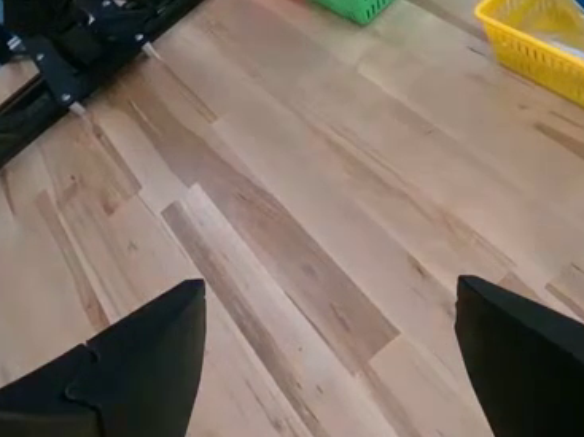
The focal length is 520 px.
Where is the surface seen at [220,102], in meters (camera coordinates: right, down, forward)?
(-0.072, -0.118, 0.518)

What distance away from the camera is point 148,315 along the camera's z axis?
3.34 inches

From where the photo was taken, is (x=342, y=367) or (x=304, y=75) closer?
(x=342, y=367)

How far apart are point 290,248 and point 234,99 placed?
183mm

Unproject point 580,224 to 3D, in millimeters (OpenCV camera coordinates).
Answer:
(192, 4, 343)

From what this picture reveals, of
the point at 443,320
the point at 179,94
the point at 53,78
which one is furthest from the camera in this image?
the point at 53,78

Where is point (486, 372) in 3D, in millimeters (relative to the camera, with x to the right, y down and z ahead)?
(35, 28, 93)

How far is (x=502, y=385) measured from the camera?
0.288 feet

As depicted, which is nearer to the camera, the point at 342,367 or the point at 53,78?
the point at 342,367

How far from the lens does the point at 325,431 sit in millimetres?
339

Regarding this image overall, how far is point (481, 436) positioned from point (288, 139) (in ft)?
0.920

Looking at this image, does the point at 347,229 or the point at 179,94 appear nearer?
the point at 347,229

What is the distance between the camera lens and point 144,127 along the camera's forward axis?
0.540 metres

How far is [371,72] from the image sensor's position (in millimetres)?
467

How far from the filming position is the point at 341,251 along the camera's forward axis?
0.395 metres

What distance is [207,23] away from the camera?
0.585 meters

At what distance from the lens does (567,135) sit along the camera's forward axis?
0.375 m

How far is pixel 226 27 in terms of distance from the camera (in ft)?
1.871

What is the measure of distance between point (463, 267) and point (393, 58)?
21.2 centimetres

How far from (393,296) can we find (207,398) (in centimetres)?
15.4

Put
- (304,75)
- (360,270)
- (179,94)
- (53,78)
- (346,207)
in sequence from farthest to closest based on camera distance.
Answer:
1. (53,78)
2. (179,94)
3. (304,75)
4. (346,207)
5. (360,270)

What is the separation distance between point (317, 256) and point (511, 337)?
1.036ft

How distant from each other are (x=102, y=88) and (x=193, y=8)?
0.144m
